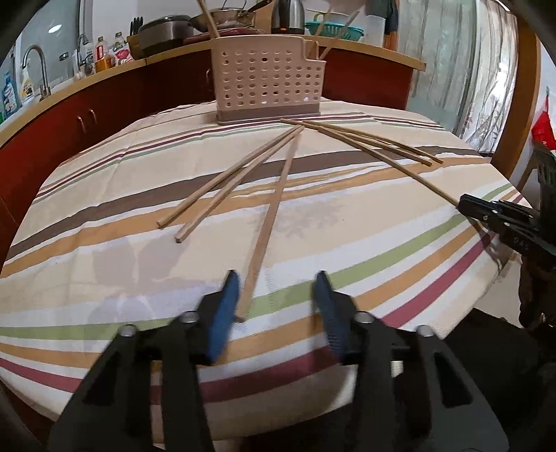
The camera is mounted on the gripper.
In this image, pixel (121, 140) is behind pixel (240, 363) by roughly twenty-one centimetres.
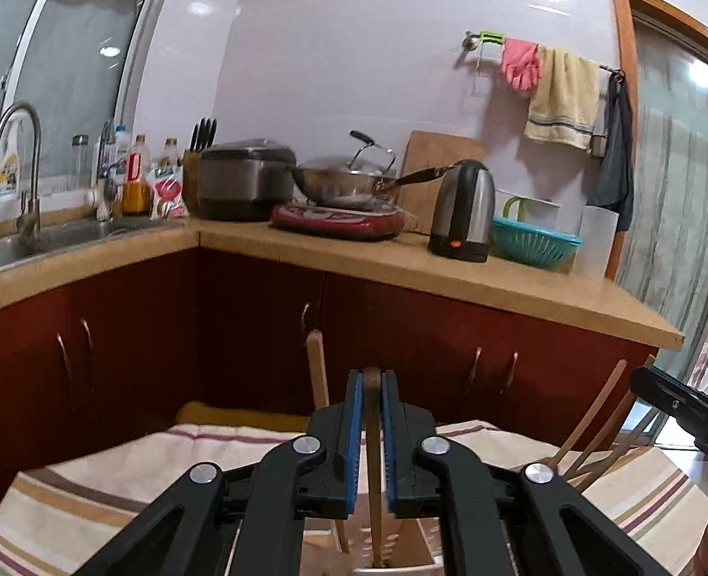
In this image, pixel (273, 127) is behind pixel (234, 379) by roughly thirty-nine centimetres.
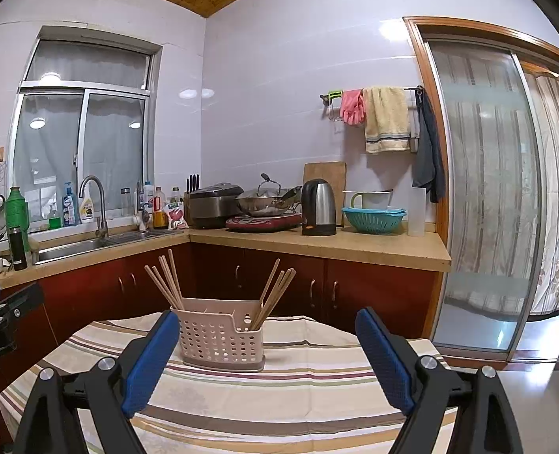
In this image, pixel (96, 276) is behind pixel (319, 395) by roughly thirty-eight centimetres.
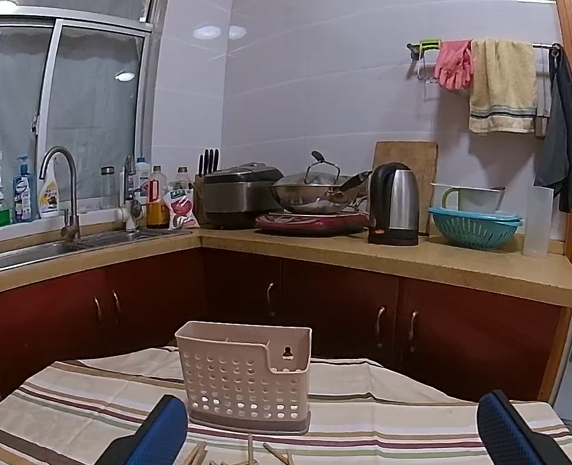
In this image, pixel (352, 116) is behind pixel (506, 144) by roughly thirty-nine centimetres.
